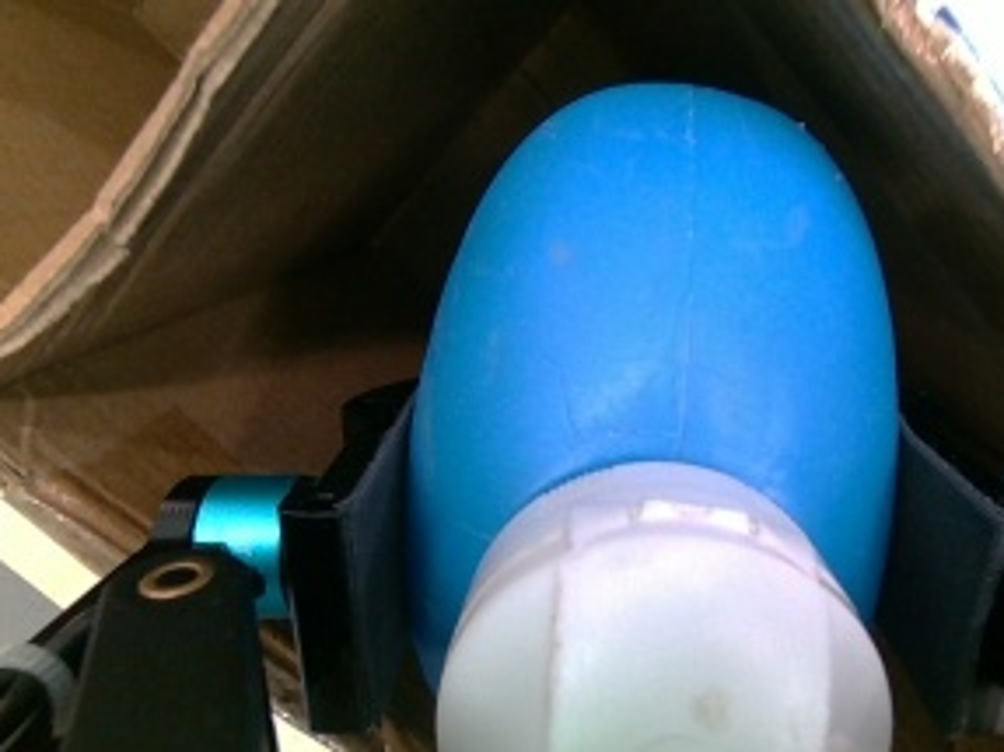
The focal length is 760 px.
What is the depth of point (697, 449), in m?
0.077
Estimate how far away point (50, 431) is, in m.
0.086
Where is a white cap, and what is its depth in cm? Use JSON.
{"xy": [666, 697], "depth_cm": 5.6}
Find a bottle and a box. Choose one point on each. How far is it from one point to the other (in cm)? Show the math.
Bottle: at (631, 631), depth ≈ 5.7 cm
Box: at (148, 215), depth ≈ 7.4 cm
Offset across the image ≈ 5.8 cm
Depth offset = 7.4 - 5.7 = 1.7 cm
Total distance = sqrt(offset across the image^2 + depth offset^2) = sqrt(5.8^2 + 1.7^2) = 6.0 cm
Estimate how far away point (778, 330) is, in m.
0.082
